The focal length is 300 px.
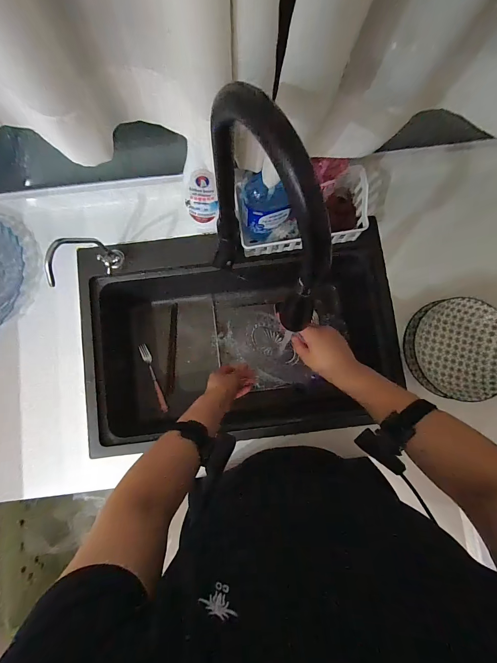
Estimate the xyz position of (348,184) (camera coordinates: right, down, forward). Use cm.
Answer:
(21.9, -32.1, 67.1)

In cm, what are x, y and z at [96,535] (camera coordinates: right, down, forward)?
(-16.3, 21.8, 30.4)

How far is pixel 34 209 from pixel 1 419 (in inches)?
18.37

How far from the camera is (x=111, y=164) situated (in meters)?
0.729

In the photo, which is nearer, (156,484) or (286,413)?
(156,484)

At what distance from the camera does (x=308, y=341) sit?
0.488 m

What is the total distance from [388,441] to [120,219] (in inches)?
27.34

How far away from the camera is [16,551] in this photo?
2.392 ft

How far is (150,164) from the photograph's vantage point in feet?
2.491

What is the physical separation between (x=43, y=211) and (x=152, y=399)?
1.703 feet

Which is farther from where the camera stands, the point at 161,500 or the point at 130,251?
the point at 130,251

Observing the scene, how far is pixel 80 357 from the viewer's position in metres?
0.633

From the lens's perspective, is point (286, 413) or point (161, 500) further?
point (286, 413)

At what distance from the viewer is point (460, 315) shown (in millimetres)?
636

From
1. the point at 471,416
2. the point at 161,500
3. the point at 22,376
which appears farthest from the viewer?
the point at 471,416

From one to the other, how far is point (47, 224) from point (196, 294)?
38.5 centimetres

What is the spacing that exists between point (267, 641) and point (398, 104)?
2.511ft

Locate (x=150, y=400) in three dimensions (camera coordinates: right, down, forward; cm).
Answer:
(-26.7, 18.8, 79.1)

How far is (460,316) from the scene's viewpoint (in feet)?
2.090

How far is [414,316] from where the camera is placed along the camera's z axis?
0.636 meters

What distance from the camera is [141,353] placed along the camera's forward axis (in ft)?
2.642

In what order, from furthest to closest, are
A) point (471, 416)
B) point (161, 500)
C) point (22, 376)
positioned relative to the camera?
point (471, 416), point (22, 376), point (161, 500)

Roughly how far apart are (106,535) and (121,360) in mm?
524
